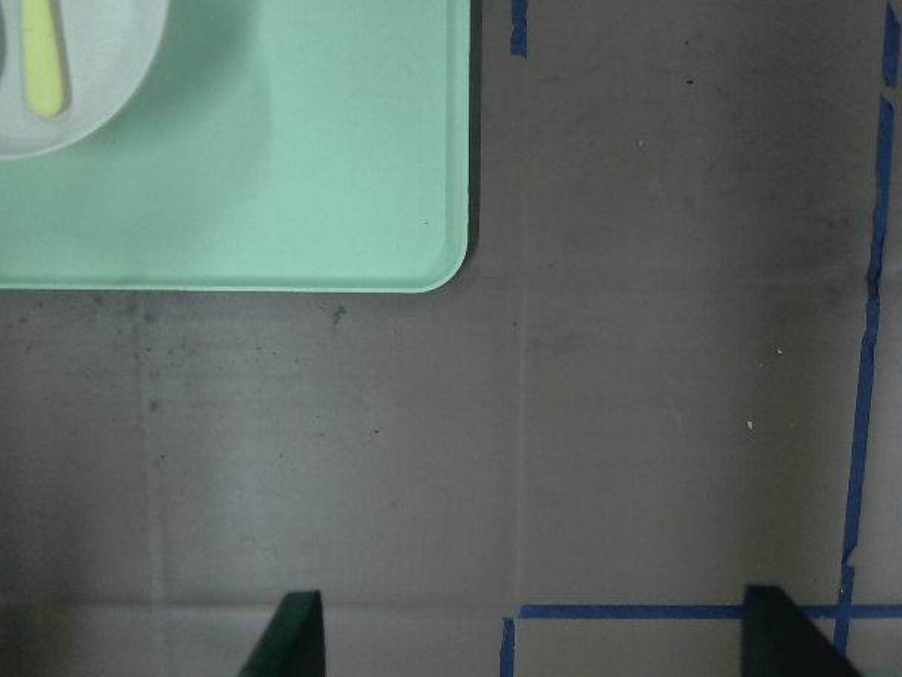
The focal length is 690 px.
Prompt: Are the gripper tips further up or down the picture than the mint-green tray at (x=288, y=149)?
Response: down

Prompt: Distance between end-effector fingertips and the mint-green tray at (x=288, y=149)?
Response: 358 millimetres

